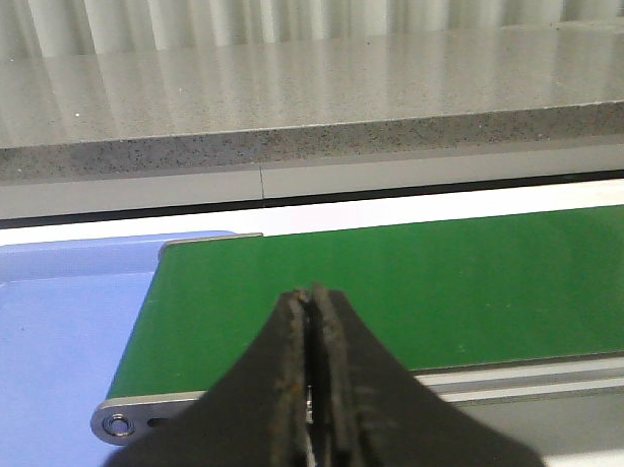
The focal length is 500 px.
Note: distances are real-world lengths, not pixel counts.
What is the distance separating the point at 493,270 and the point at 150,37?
931 mm

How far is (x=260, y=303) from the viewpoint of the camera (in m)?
0.314

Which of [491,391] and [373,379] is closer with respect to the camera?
[373,379]

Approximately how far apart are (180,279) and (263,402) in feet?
0.936

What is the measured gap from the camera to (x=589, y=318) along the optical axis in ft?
0.919

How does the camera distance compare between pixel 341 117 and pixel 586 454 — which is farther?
pixel 341 117

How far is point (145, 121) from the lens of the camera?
1.900 ft

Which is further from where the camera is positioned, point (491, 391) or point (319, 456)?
point (491, 391)

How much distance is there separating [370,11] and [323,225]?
2.364ft

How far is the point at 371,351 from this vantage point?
0.084 metres

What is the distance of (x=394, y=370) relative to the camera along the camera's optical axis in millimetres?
78

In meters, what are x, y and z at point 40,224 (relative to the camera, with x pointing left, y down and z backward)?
(0.313, -0.010, -0.576)

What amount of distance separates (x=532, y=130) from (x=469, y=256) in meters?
0.279

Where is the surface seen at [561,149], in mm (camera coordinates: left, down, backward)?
(-285, -96, -572)

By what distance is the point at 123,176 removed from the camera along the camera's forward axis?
0.550 meters

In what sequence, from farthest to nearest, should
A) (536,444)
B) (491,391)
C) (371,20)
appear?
(371,20), (536,444), (491,391)

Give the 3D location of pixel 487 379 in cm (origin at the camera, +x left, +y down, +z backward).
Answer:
(-8.7, 7.2, -25.5)

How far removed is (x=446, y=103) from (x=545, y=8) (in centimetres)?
72.0

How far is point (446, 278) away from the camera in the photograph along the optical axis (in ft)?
1.052

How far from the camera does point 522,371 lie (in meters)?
0.256

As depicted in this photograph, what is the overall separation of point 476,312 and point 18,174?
493 millimetres

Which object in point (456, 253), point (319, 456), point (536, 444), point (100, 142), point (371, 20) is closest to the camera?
point (319, 456)

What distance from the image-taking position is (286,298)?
0.350 ft
